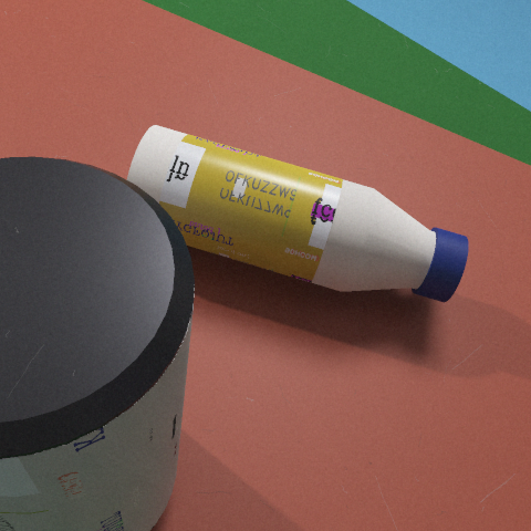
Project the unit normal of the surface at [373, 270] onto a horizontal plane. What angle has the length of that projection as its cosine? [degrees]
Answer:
18
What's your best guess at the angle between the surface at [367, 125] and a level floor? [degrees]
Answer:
0
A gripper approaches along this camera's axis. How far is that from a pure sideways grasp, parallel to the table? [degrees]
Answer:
53
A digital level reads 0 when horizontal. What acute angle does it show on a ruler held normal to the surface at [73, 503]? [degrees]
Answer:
0
